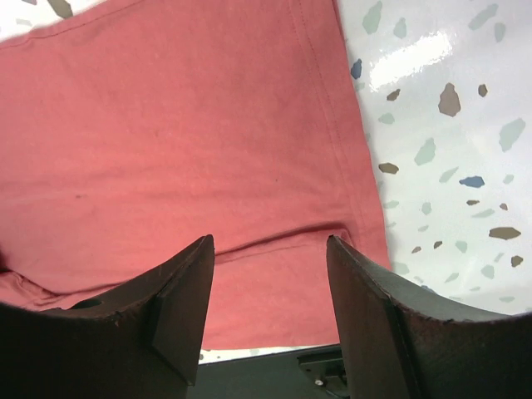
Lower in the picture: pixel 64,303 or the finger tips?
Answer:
pixel 64,303
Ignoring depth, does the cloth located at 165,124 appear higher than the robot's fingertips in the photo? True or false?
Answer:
true
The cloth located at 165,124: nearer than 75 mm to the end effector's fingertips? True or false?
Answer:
false
